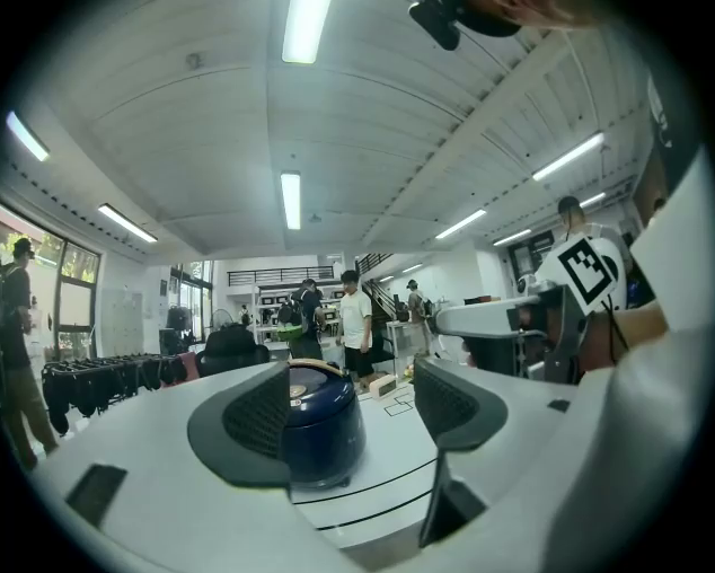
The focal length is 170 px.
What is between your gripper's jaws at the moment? A rounded, dark blue appliance is between my jaws, though I can't tell whether they are touching it.
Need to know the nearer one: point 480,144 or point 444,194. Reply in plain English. The nearer to the camera, of point 480,144 and point 444,194, is point 480,144.
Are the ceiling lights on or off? The ceiling lights are on.
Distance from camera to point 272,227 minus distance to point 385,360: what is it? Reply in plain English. The distance from the camera to point 272,227 exceeds that to point 385,360 by 0.44 m.
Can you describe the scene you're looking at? I'm looking through a wide, round lens at a bright indoor workspace with a white ceiling and long strip lights. My two gripper jaws are in front of me, with a dark blue appliance on a white surface between them. Several people are standing around the room, and there are windows on the left and shelves at the back.
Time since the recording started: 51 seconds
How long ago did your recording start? It started 51 seconds ago.
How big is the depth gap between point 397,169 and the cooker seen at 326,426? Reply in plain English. Along the optical axis, point 397,169 is offset behind the cooker seen at 326,426 by 1.67 m.
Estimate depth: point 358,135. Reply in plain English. Point 358,135 appears at a camera distance of 1.38 m.
